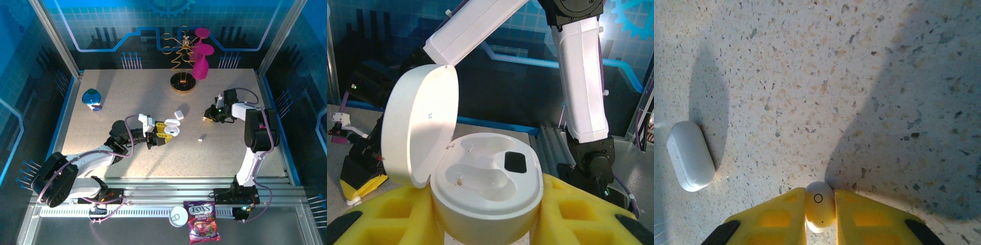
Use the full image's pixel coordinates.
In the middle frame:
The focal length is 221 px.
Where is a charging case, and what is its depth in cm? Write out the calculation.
Position in the image: (489, 190)
Endpoints: (392, 90), (526, 231)
Apparent size = √((526 - 392)² + (231 - 90)²) = 195 px
True size ≈ 5.8 cm
Depth = focal length · true size / apparent size = 221 · 5.8 / 195 = 6.6 cm
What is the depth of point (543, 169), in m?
0.532
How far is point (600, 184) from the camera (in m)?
0.380
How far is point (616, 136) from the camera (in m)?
0.720
